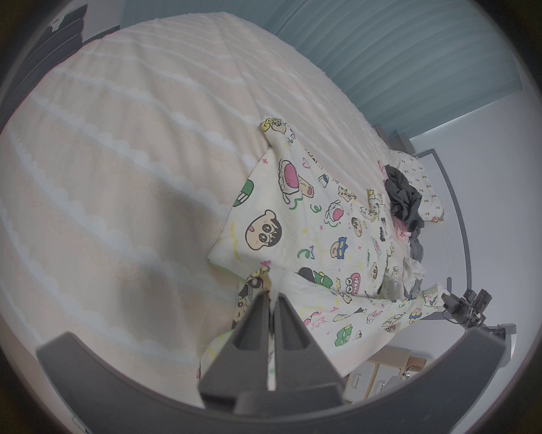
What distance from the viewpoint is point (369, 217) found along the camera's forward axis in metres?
0.34

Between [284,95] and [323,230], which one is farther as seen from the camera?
[284,95]

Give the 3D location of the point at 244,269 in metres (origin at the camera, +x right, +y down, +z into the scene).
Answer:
(-0.026, 0.053, 0.142)

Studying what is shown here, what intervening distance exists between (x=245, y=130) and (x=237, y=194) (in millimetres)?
104

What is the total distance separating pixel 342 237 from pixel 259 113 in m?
0.26

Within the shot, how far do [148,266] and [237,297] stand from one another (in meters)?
0.09

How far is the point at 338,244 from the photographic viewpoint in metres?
0.24

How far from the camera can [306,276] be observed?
6.36 inches

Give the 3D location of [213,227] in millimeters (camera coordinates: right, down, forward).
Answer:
(-59, 10, 143)

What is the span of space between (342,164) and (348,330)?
376 mm

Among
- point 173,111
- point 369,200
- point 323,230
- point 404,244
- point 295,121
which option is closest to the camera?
point 173,111

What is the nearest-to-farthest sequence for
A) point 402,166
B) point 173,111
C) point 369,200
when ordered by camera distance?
point 173,111, point 369,200, point 402,166

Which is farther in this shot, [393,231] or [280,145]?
[393,231]

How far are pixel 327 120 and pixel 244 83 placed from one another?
28.3 centimetres

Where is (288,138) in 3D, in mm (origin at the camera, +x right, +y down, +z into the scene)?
(28, -124, 215)

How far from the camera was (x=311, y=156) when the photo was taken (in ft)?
0.86

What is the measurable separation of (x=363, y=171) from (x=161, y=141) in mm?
545

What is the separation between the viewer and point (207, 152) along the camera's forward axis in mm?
158

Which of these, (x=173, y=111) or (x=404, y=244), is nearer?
(x=173, y=111)

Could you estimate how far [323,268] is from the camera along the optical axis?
206mm

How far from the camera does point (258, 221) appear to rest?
0.17m

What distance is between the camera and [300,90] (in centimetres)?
34.6

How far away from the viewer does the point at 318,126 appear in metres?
0.33
